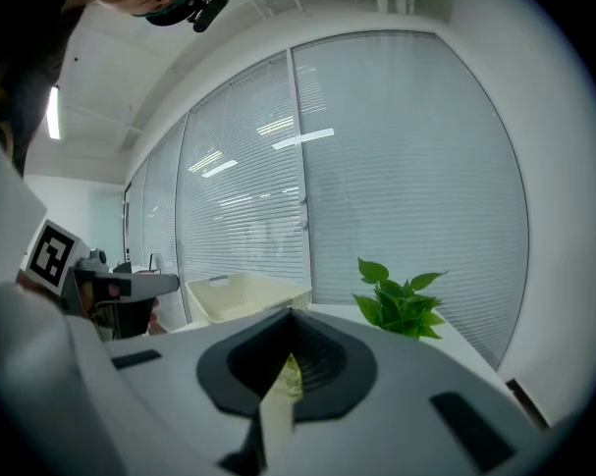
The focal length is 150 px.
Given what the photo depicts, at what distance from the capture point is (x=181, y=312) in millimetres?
1036

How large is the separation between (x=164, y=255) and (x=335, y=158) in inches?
61.99

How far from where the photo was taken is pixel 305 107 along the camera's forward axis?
601mm

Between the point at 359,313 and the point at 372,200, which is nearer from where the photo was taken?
the point at 359,313

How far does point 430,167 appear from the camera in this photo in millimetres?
425

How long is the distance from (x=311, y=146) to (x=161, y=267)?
1656 mm

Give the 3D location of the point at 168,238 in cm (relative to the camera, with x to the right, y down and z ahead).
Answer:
(-113.3, 0.0, 105.9)

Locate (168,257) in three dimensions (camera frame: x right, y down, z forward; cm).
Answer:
(-114.8, 17.4, 106.7)

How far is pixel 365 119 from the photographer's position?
504 mm

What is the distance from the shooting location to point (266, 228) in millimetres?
680

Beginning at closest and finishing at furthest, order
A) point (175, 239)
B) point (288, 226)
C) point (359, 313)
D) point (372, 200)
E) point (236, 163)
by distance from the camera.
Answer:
point (359, 313) < point (372, 200) < point (288, 226) < point (236, 163) < point (175, 239)

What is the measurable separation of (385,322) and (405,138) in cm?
65.5

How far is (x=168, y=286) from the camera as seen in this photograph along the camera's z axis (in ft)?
0.51

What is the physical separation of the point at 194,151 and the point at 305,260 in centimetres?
118.2

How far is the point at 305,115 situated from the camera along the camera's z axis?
1.977ft

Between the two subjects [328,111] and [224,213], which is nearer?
[328,111]

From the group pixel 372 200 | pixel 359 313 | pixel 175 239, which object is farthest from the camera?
pixel 175 239

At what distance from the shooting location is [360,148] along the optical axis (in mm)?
520

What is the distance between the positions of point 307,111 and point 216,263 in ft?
3.16

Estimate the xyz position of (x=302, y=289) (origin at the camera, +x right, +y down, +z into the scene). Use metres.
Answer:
(0.013, 0.134, 0.377)

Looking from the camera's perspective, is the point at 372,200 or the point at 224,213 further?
the point at 224,213

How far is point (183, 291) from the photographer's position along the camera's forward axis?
99.2 cm

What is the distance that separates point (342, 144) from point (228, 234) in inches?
28.01
